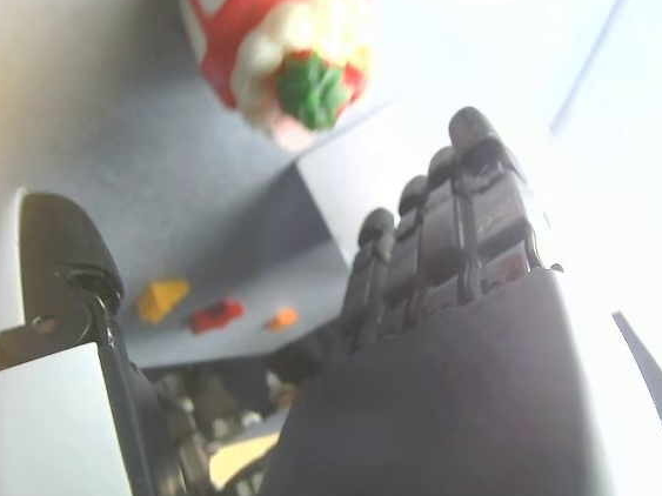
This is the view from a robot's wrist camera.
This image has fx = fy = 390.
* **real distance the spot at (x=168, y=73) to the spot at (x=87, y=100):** 3.3 cm.
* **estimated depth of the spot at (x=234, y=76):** 13.1 cm.
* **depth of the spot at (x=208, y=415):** 228.0 cm.
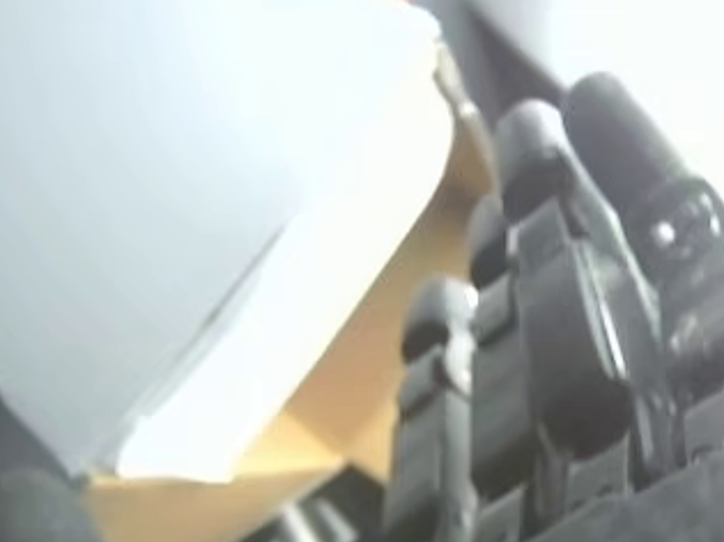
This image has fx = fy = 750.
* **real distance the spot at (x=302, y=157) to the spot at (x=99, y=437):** 8.7 cm.
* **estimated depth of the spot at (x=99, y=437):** 19.7 cm.
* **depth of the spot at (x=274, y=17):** 20.5 cm.
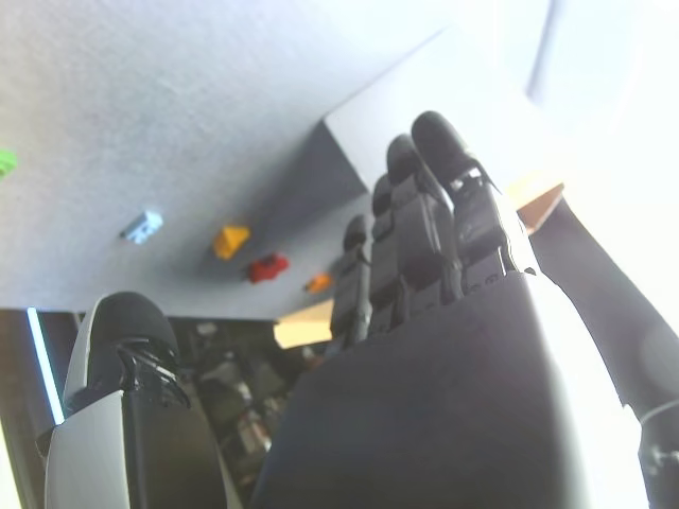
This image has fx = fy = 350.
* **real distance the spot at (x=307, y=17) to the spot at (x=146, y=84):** 11.4 cm.
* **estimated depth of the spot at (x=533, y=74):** 43.6 cm.
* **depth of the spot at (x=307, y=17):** 23.4 cm.
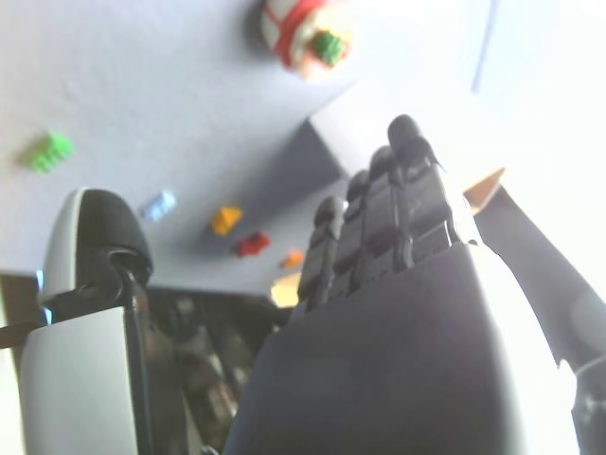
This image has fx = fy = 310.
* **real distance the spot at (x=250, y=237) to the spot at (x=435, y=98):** 34.9 cm.
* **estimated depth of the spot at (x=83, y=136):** 24.2 cm.
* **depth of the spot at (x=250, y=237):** 53.1 cm.
